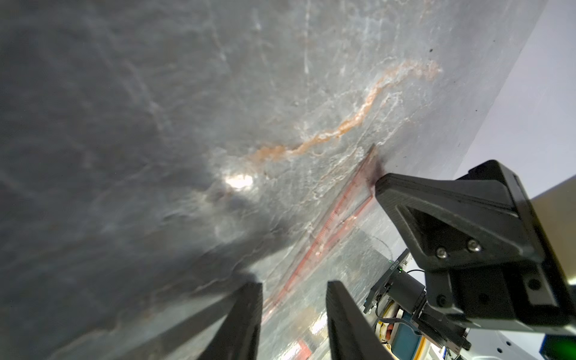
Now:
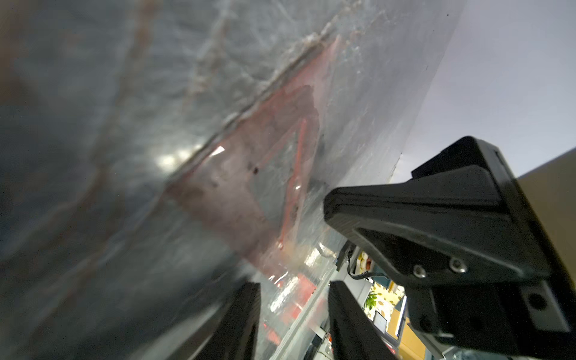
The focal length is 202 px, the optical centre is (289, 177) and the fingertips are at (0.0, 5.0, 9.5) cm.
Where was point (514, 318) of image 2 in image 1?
[514, 297]
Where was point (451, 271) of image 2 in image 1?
[467, 250]
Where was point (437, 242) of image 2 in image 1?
[460, 221]
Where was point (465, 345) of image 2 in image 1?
[473, 315]
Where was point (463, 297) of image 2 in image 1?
[475, 279]
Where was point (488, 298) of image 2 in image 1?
[495, 280]
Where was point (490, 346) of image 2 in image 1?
[493, 316]
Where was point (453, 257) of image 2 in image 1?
[471, 239]
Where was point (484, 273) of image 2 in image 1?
[493, 251]
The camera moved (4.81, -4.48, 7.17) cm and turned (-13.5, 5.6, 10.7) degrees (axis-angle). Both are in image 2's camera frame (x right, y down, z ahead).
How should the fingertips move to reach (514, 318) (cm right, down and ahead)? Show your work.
Same point in image 1: (514, 297)
Lens distortion: small
Corrected for the turn = (514, 297) rotated by (13.5, -5.6, -10.7) degrees = (471, 199)
Parallax in y = 199 - 318 = -119 px
Pixels from centre = 199 - 177 = 22 px
Depth = (focal length * move down - pixels from centre * move ahead) / parallax = (202 * (-4.48) - 22 * 7.17) / (-119) = (-904.96 - 157.74) / (-119) = -1062.7 / (-119) = 8.9 cm
Right of the camera ~ 10.0 cm
Down from the camera ~ 5.8 cm
From the fingertips = (right, down, depth) - fingertips = (10.0, 5.8, 8.9) - (0.0, 5.0, 9.5) = (10.0, 0.8, -0.6) cm
Would closing now pinch that exact spot? no
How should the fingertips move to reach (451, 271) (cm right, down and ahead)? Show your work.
Same point in image 1: (467, 250)
Lens distortion: small
Corrected for the turn = (467, 250) rotated by (13.5, -5.6, -10.7) degrees = (434, 168)
Parallax in y = 168 - 271 = -103 px
Pixels from centre = 168 - 177 = -9 px
Depth = (focal length * move down - pixels from centre * move ahead) / parallax = (202 * (-4.48) - (-9) * 7.17) / (-103) = (-904.96 - (-64.53)) / (-103) = -840.43 / (-103) = 8.2 cm
Right of the camera ~ 6.5 cm
Down from the camera ~ 3.6 cm
From the fingertips = (right, down, depth) - fingertips = (6.5, 3.6, 8.2) - (0.0, 5.0, 9.5) = (6.5, -1.4, -1.3) cm
Would closing now pinch that exact spot? no
